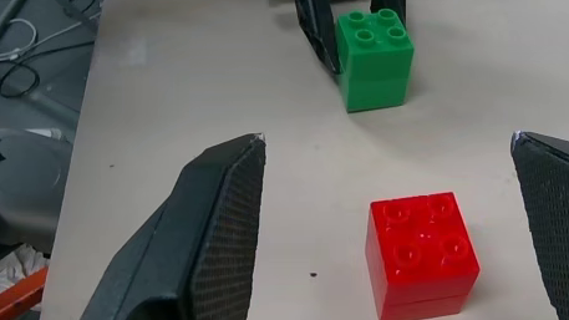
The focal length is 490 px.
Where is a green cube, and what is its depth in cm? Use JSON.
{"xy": [375, 45], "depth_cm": 21.8}
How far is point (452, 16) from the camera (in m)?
0.30
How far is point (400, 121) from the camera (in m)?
0.24
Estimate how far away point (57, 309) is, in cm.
17.1
